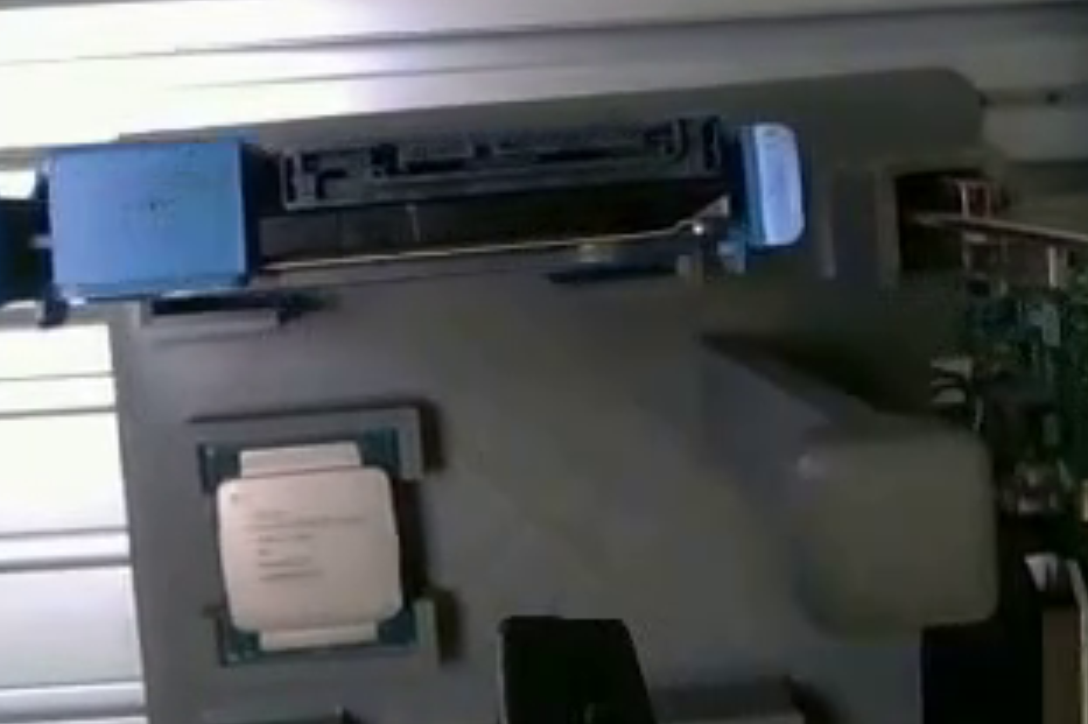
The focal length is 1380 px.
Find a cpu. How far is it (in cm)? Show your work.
Pixel: (306, 550)
Endpoints: (301, 448), (318, 643)
Size in pixels = sqrt((318 - 301)^2 + (643 - 448)^2) = 196 px
Physical size ≈ 4.6 cm
Distance from the camera = focal length * physical size / size in pixels = 1380 * 4.6 / 196 = 32.4 cm
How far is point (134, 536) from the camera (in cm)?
33.2
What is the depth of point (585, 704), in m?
0.127
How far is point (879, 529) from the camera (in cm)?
19.7
